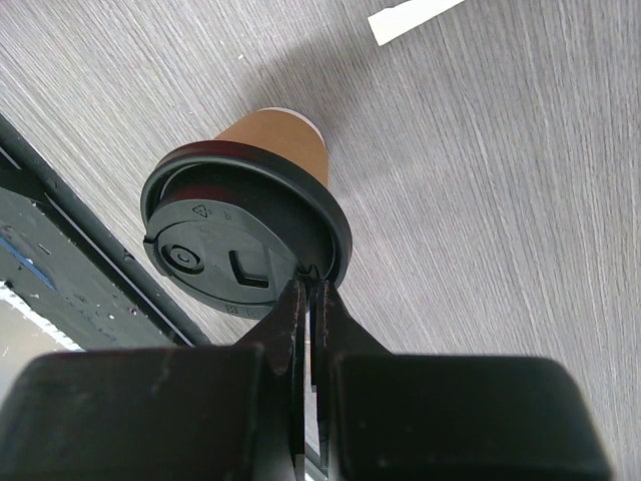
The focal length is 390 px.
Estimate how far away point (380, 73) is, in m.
0.218
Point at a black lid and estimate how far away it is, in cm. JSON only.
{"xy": [236, 217], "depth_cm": 13.3}
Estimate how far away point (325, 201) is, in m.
0.142
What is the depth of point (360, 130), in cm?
23.9
